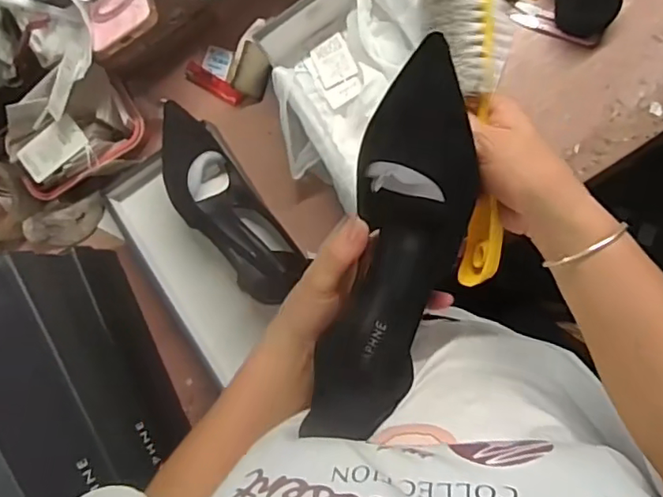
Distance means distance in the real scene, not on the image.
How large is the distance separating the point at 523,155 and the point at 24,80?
0.54 metres

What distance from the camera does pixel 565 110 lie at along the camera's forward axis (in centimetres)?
64.3

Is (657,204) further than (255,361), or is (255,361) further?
(657,204)

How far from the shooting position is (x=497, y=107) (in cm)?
38.0

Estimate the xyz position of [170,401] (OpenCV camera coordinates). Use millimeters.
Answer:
(-193, 183, 674)

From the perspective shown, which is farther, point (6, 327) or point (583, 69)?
point (583, 69)

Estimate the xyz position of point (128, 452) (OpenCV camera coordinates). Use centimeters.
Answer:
(-20.2, 20.3, 56.1)

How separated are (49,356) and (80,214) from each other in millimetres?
236

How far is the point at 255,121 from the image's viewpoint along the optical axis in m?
0.70

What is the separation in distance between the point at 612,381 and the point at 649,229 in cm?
101.2

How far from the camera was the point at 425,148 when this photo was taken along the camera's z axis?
0.35m

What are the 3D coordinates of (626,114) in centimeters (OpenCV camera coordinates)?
(33.3, -15.1, 63.0)

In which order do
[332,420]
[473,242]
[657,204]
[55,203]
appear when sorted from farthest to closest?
[657,204] → [55,203] → [473,242] → [332,420]

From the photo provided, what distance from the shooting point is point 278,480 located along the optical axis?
0.29 meters

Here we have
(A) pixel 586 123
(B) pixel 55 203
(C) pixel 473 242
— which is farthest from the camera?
(B) pixel 55 203

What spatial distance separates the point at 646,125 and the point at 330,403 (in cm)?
49.4

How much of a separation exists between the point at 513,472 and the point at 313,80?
50.5cm

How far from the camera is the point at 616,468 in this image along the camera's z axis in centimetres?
28.9

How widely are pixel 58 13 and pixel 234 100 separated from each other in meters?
0.21

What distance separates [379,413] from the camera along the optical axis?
0.38m

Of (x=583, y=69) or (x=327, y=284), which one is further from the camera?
(x=583, y=69)

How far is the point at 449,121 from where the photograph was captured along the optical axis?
1.142 ft

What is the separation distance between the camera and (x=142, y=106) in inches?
27.38
